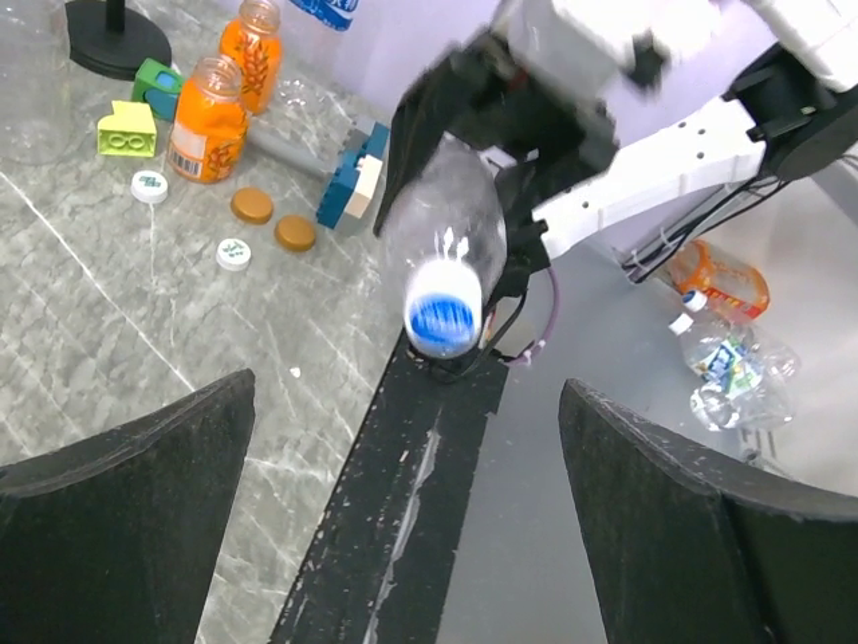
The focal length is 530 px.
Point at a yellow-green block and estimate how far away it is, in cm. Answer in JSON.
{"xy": [126, 130], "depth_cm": 47.2}
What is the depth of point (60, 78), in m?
0.404
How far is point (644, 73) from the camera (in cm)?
18.8
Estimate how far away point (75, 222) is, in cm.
43.8
